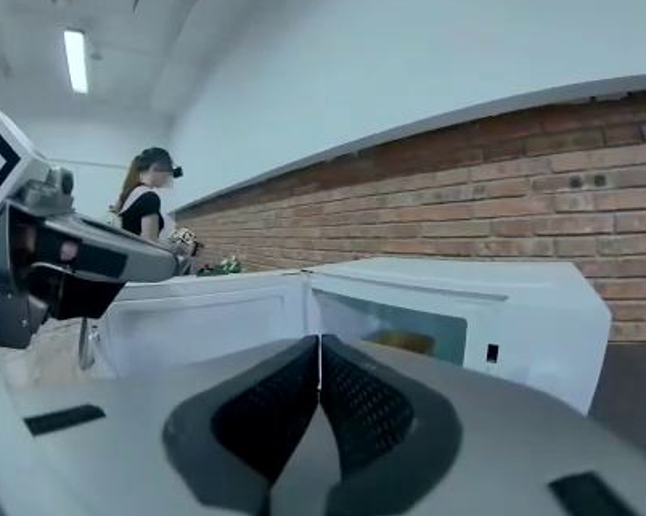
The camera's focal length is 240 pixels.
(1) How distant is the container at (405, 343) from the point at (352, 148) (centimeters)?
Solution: approx 73.5 centimeters
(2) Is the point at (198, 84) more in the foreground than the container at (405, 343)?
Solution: Nope.
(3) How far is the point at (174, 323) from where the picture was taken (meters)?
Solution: It's about 0.340 meters away.
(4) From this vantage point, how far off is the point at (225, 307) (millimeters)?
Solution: The camera is 385 millimeters from the point at (225, 307).
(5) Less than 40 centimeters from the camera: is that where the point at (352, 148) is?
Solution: Nope.
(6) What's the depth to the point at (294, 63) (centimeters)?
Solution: 100.2 centimeters from the camera.
